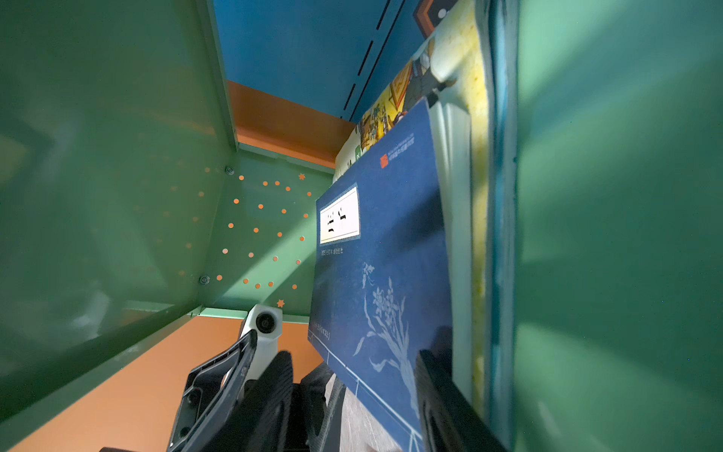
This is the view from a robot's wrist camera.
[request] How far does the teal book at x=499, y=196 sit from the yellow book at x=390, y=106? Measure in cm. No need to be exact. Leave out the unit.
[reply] 11
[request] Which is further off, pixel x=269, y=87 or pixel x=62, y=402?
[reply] pixel x=269, y=87
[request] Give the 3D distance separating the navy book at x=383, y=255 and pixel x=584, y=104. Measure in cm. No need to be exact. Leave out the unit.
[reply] 9
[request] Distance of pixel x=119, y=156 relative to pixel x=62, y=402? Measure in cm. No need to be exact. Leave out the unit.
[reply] 9
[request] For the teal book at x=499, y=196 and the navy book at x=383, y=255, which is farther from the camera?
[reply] navy book
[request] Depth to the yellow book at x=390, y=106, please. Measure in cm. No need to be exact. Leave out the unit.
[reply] 17
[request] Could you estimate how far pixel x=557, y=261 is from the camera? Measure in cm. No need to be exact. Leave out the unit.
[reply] 8
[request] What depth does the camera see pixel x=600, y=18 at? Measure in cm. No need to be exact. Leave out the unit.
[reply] 7
